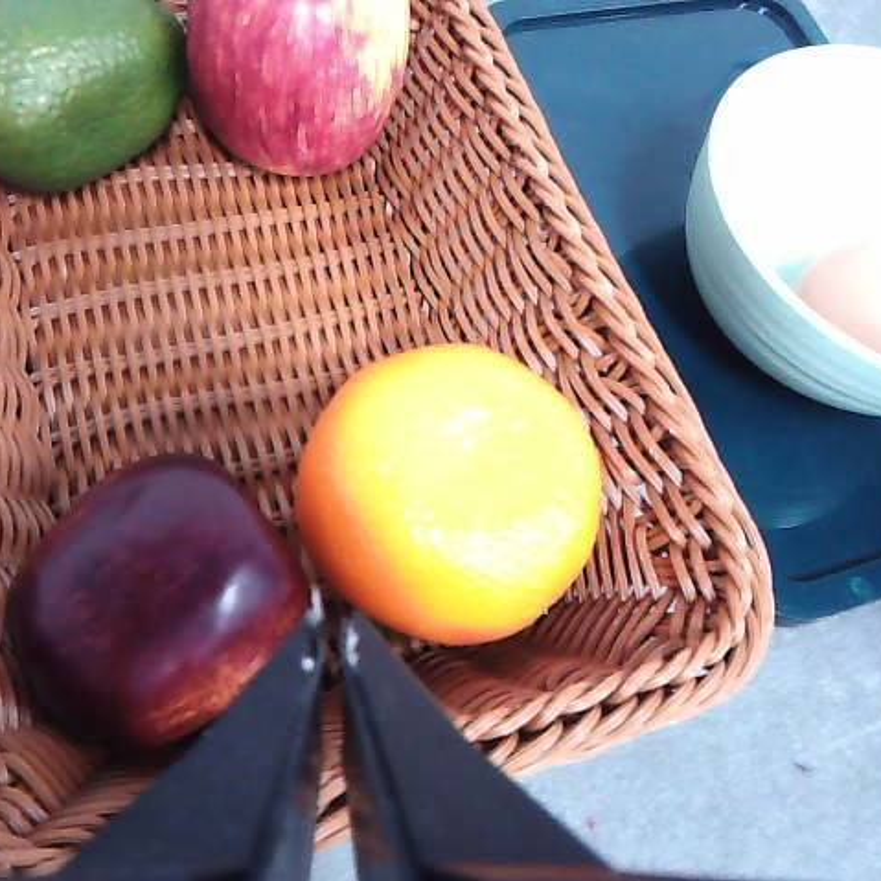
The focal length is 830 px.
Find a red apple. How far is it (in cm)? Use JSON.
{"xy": [293, 76], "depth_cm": 24.7}
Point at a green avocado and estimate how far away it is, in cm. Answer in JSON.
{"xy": [59, 83], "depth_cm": 24.2}
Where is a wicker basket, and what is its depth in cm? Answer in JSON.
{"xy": [190, 276], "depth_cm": 27.7}
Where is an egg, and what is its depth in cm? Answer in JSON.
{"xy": [858, 295], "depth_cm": 32.0}
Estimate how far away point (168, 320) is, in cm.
26.9
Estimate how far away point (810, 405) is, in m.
0.30
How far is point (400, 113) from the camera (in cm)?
29.9
